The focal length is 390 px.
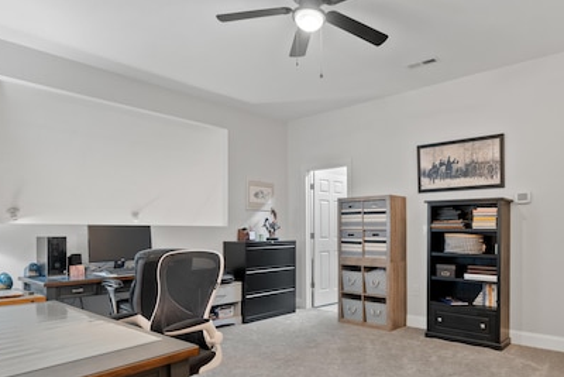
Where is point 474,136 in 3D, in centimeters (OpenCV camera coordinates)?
(214, -58, 413)

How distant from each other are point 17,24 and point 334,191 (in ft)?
13.6

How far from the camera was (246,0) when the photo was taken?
10.2 ft

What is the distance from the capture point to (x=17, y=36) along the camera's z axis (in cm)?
389

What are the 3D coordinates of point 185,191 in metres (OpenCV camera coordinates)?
(-1.16, 0.06, 5.12)

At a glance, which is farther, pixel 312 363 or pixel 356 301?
pixel 356 301

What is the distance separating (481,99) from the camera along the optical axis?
411 cm

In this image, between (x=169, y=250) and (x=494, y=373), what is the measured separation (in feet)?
8.76

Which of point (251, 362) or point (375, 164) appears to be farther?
point (375, 164)

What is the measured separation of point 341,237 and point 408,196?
3.29 ft

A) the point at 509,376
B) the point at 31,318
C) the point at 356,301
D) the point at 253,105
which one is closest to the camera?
the point at 31,318

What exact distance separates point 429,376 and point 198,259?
2040 millimetres

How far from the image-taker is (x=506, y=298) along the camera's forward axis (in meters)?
3.62

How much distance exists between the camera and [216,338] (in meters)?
2.23

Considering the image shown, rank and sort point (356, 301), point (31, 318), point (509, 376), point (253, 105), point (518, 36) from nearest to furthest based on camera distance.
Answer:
1. point (31, 318)
2. point (509, 376)
3. point (518, 36)
4. point (356, 301)
5. point (253, 105)

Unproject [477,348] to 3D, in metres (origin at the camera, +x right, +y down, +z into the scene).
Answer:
(1.93, 1.58, 3.48)

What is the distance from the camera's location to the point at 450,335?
3.75m

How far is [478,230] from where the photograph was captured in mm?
3741

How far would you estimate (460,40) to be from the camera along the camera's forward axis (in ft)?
11.3

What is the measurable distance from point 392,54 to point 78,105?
3.21 meters

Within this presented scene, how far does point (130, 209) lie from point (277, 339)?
2.18 m

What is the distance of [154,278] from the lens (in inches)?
91.6

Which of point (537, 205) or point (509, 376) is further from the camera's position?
point (537, 205)
